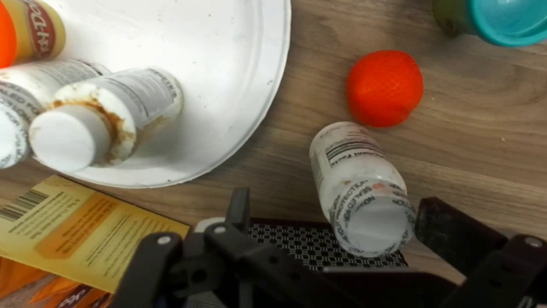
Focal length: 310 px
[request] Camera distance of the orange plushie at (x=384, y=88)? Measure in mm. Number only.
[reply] 168
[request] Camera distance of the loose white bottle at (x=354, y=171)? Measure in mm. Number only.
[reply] 151
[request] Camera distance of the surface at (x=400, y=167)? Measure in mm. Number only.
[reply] 230
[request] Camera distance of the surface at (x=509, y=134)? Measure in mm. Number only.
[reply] 218
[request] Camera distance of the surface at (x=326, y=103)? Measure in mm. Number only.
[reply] 214
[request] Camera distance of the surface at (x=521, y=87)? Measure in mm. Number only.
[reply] 206
